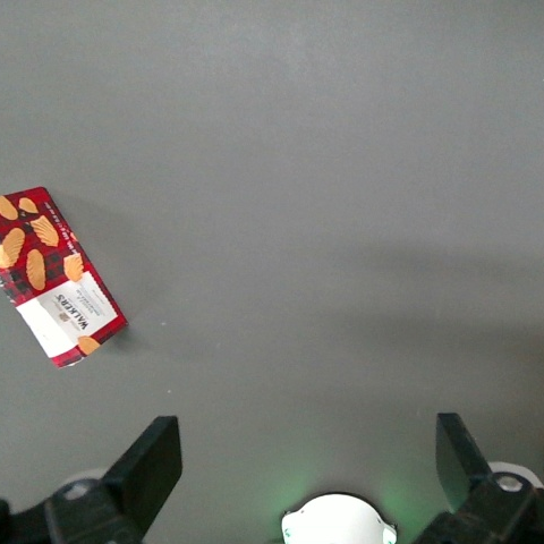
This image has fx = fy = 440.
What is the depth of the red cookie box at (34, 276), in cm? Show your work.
Actual span ≈ 11.2 cm
Opposite edges: (6, 294), (81, 247)
Span in the image = sqrt((81 - 6)^2 + (294 - 247)^2) = 89 px
Depth = focal length * actual span / span in the image = 440 * 11.2 / 89 = 55.4 cm
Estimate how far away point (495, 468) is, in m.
0.658
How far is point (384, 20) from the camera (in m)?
0.483
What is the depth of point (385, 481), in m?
0.691
